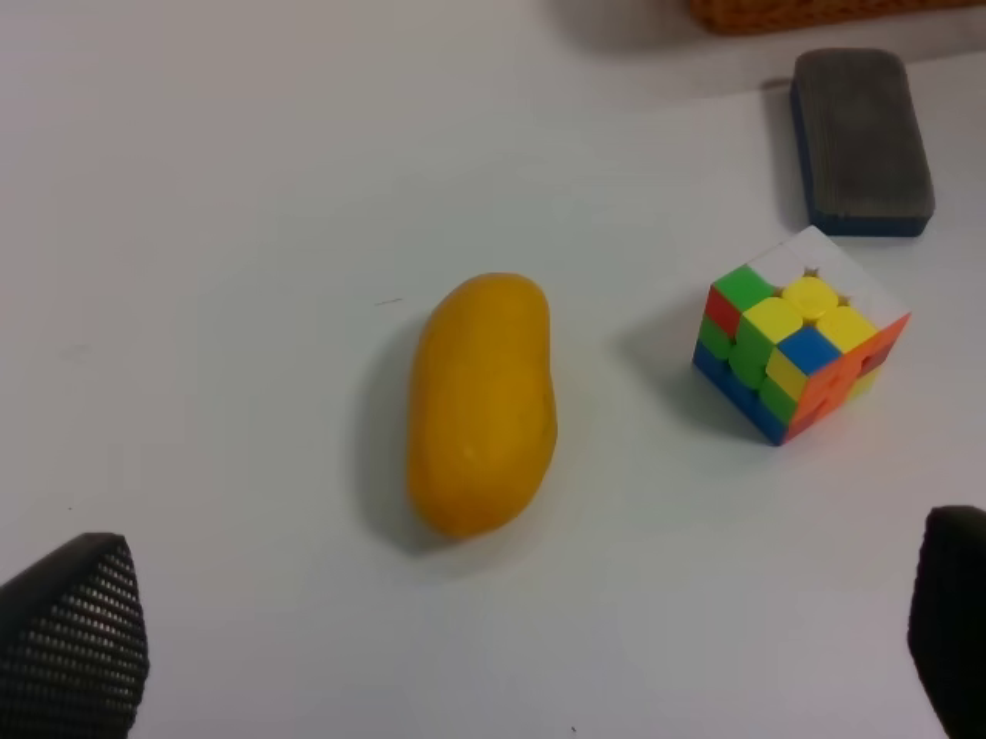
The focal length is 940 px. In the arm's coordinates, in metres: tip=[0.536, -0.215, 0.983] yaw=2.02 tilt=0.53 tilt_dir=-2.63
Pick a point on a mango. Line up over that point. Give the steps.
Mango: at (478, 404)
Where the gripper would land: (505, 538)
Gap right in the picture ≈ -0.008 m
Gap up in the picture ≈ 0.041 m
Picture right, in the arm's axes = (cos(yaw), sin(yaw)) = (cos(2.02), sin(2.02)) = (-0.434, 0.901)
Picture up, in the arm's axes = (-sin(yaw), cos(yaw)) = (-0.901, -0.434)
Move = gap right × picture right + gap up × picture up = -0.008 × (-0.434, 0.901) + 0.041 × (-0.901, -0.434) = (-0.033, -0.025) m
New position = tip + move = (0.536, -0.215) + (-0.033, -0.025) = (0.503, -0.240) m
Length of the move = √((-0.033)² + (-0.025)²) = 0.041 m
Already lined up (within 0.02 m)? 0.041 ≥ 0.02, so no
